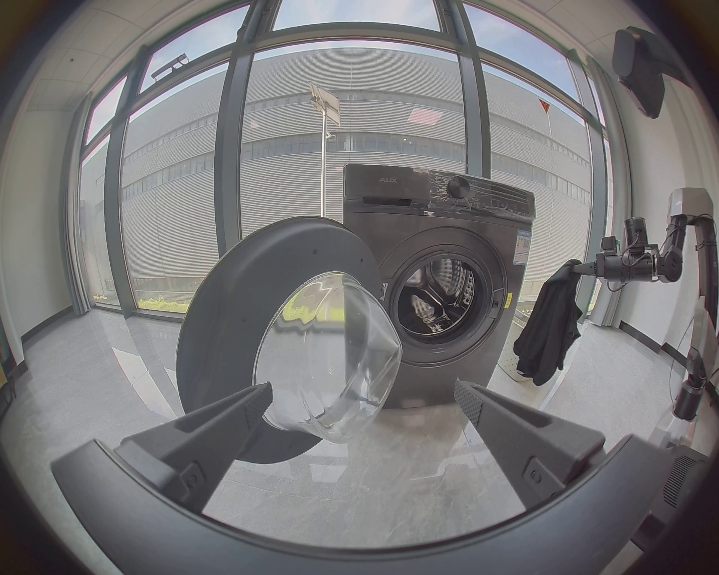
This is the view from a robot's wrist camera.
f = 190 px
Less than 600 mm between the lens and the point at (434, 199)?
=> yes
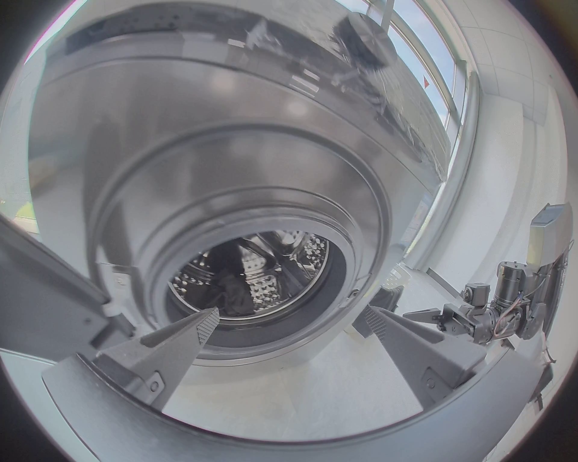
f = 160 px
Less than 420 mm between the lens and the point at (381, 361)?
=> no
